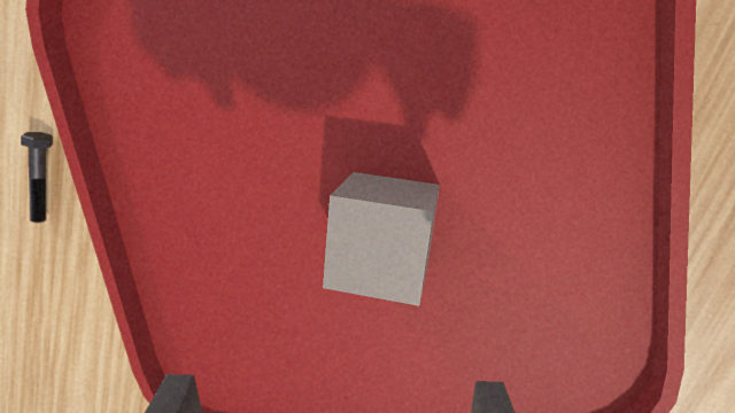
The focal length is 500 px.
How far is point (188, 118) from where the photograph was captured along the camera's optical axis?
0.776ft

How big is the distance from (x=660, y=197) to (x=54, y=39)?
27.6 centimetres

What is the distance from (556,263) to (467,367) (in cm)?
6.9

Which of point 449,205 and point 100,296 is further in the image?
point 100,296

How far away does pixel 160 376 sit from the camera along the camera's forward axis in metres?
0.283

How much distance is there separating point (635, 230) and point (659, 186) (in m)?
0.021

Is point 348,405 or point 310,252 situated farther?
point 348,405

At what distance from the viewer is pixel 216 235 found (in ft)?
0.828

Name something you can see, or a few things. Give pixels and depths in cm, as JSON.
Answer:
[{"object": "bolt", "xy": [37, 172], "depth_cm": 25.5}, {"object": "tray", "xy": [396, 92], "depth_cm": 21.4}, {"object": "cube", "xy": [380, 236], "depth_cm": 19.2}]

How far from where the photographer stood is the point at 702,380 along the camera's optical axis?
22.7cm

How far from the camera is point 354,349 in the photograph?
0.839 ft

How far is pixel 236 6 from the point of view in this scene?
0.217 meters

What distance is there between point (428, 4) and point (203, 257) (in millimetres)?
164

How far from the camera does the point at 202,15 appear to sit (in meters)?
0.221

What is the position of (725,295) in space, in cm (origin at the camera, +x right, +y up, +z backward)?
(15.4, -3.8, -21.4)

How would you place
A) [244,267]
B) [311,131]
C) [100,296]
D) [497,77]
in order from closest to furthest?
[497,77]
[311,131]
[244,267]
[100,296]

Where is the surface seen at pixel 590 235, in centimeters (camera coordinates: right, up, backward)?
(9.7, -1.3, -21.5)

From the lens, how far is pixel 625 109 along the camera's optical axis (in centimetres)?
19.8
